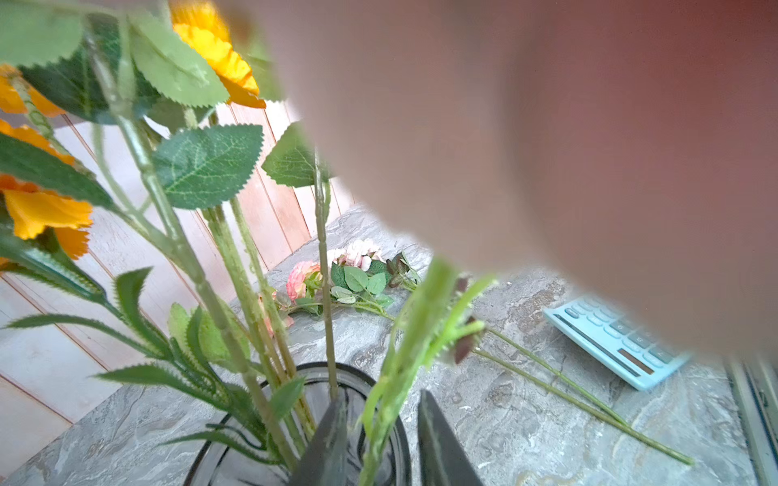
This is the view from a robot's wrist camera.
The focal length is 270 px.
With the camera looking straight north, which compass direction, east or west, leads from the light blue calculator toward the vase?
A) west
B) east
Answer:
A) west
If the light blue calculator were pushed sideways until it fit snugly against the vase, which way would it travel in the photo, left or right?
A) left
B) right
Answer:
A) left
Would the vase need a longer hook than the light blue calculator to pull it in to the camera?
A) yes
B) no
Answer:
B) no
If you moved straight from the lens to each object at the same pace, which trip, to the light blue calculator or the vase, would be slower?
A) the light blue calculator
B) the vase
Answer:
A) the light blue calculator
